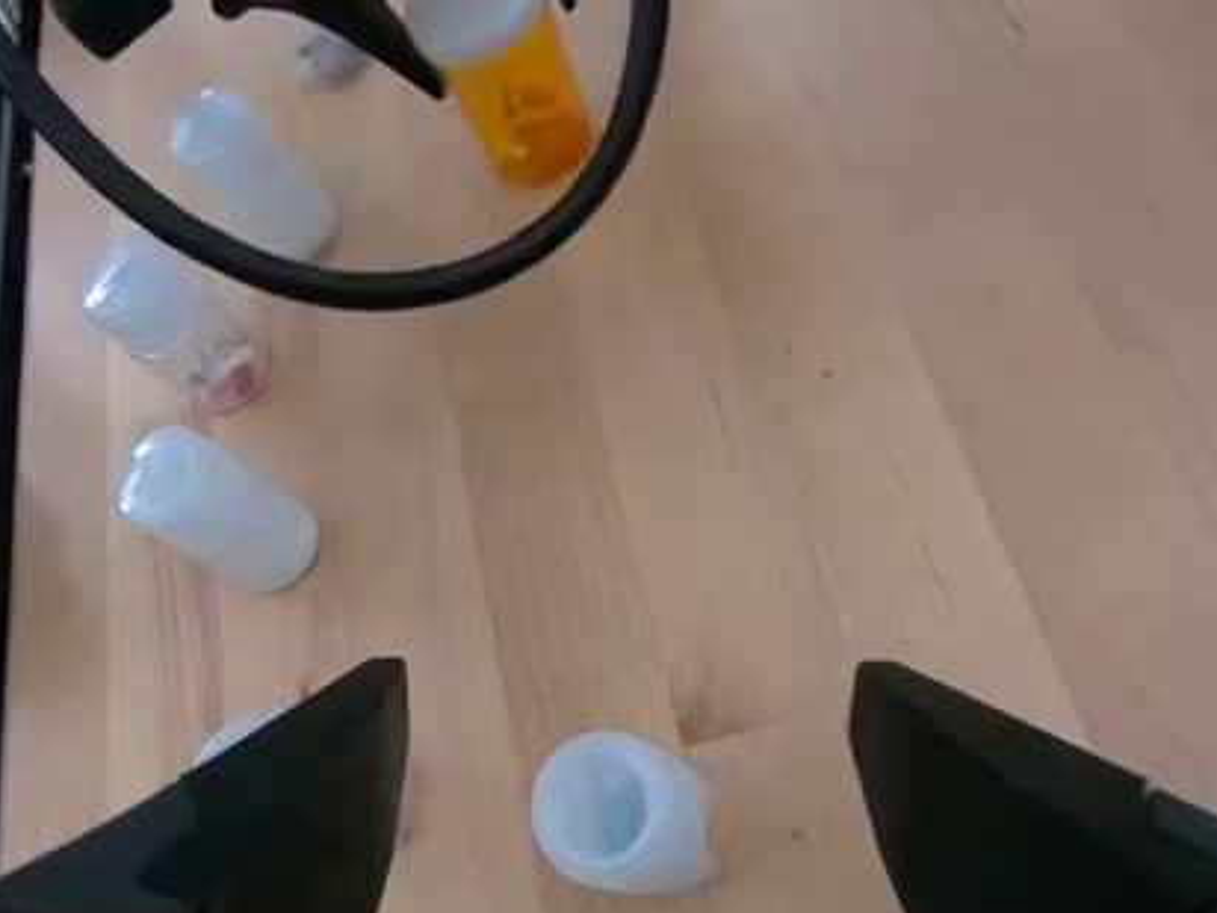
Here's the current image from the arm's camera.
How broad is the vial seen at (152, 311), in cm? Number only. Answer: 2.9
Range to the vial seen at (152, 311), in cm? Number only. Answer: 30.9
Length of the vial seen at (152, 311), in cm? Number only. Answer: 6.6
